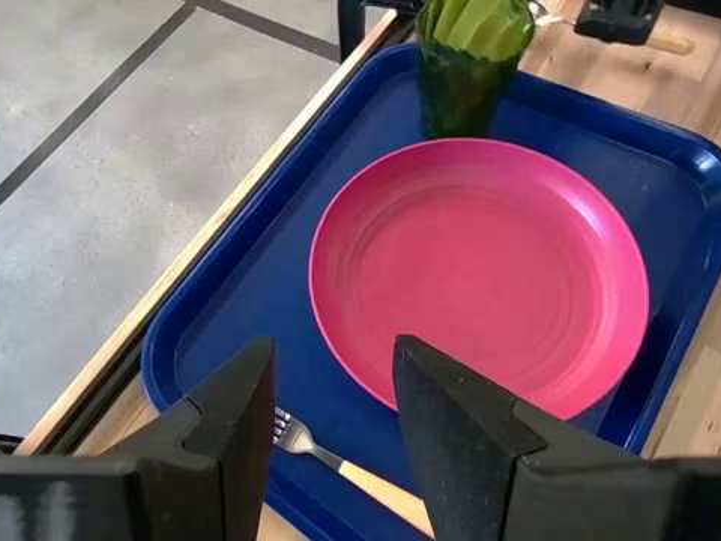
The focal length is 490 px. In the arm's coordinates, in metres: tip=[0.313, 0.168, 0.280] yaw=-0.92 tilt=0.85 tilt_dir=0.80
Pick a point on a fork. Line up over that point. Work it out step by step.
Fork: at (290, 433)
Going straight down, the gripper lands at: (373, 479)
Gap right in the image: about -0.062 m
Gap up in the image: about 0.034 m
Image right, in the arm's axes = (cos(yaw), sin(yaw)) = (cos(-0.92), sin(-0.92)) = (0.606, -0.796)
Image up, in the arm's axes = (-sin(yaw), cos(yaw)) = (0.796, 0.606)
Move = gap right * image right + gap up * image up = -0.062 * (0.606, -0.796) + 0.034 * (0.796, 0.606) = (-0.011, 0.070) m
Target = tip + move = (0.313, 0.168) + (-0.011, 0.070) = (0.302, 0.238) m
Length of the move = sqrt((-0.011)^2 + 0.070^2) = 0.071 m
Lined up already (within 0.02 m)? 0.071 >= 0.02, so no
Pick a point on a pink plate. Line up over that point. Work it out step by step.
Pink plate: at (475, 256)
Going straight down, the gripper lands at: (373, 479)
Gap right in the image: about 0.098 m
Gap up in the image: about 0.174 m
Image right, in the arm's axes = (cos(yaw), sin(yaw)) = (cos(-0.92), sin(-0.92)) = (0.606, -0.796)
Image up, in the arm's axes = (-sin(yaw), cos(yaw)) = (0.796, 0.606)
Move = gap right * image right + gap up * image up = 0.098 * (0.606, -0.796) + 0.174 * (0.796, 0.606) = (0.198, 0.027) m
Target = tip + move = (0.313, 0.168) + (0.198, 0.027) = (0.511, 0.195) m
Length of the move = sqrt(0.198^2 + 0.027^2) = 0.200 m
Lined up already (within 0.02 m)? 0.200 >= 0.02, so no
